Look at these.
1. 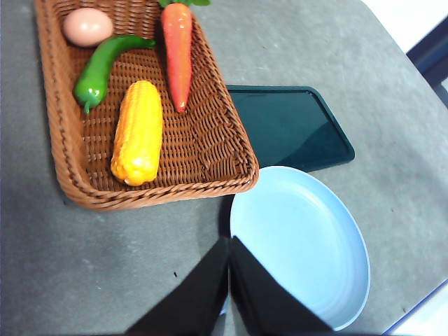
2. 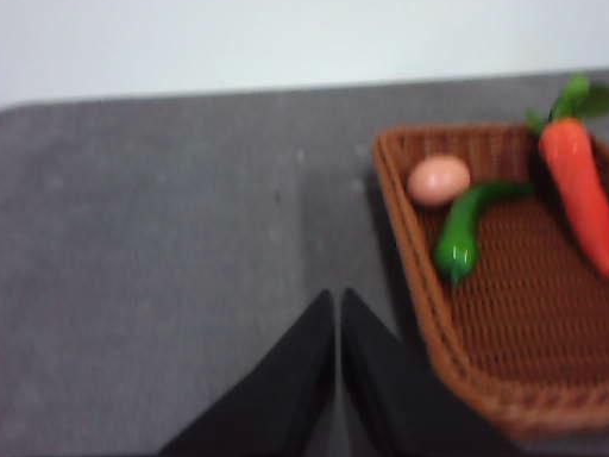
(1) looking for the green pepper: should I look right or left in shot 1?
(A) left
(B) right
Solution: (A) left
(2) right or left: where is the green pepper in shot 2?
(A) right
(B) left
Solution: (A) right
